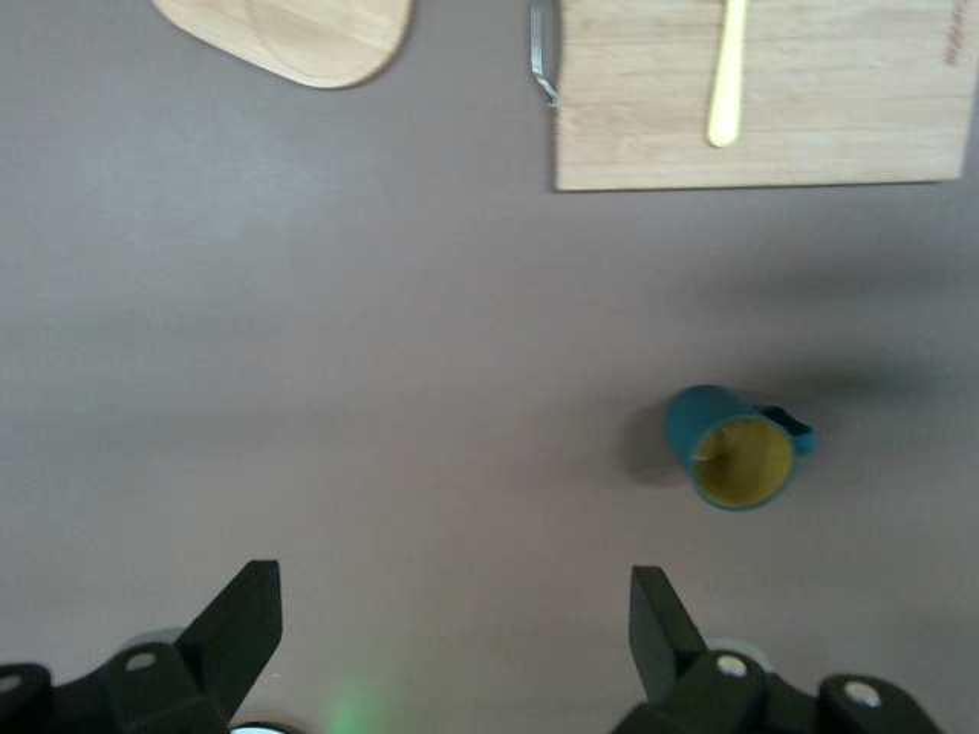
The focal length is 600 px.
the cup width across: 0.081 m.
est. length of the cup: 0.114 m.
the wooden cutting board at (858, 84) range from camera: 0.467 m.
